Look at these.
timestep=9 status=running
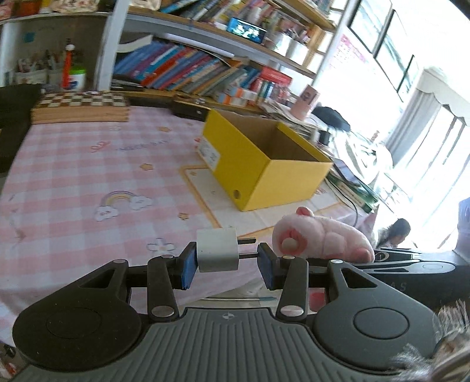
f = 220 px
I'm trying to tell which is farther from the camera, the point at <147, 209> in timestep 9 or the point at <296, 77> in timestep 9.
The point at <296, 77> in timestep 9.
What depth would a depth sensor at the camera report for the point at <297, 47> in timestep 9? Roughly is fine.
Approx. 0.77 metres.
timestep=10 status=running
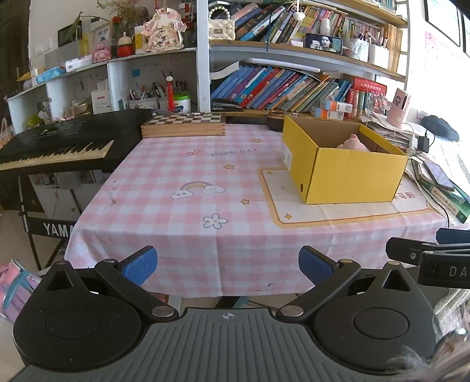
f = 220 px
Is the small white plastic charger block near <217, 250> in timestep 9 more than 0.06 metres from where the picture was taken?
Yep.
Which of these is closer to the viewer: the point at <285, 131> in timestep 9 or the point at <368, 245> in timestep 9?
The point at <368, 245> in timestep 9.
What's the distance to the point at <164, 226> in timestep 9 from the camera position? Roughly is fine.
Approx. 0.32 metres.
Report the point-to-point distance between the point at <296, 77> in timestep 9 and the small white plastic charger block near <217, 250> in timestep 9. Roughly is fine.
Approx. 1.37 metres.
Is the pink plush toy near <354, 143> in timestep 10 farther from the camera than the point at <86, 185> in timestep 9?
Yep.
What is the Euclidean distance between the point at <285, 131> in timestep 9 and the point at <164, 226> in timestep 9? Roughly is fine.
Approx. 0.44 metres.
